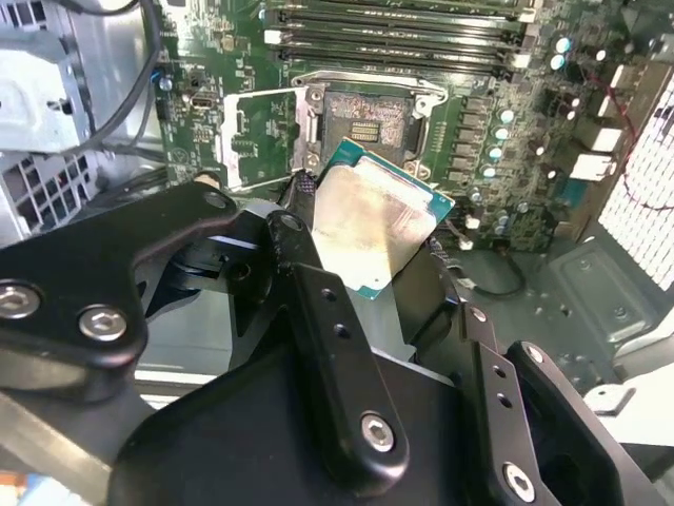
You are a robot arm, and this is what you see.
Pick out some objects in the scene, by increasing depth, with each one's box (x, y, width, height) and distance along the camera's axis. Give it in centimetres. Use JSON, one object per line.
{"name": "green motherboard", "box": [157, 0, 488, 251], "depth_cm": 27.7}
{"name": "black cable", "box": [473, 251, 54, 48], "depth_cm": 30.8}

